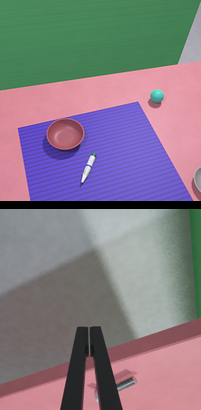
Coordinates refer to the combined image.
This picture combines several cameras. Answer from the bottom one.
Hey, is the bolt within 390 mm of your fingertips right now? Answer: yes
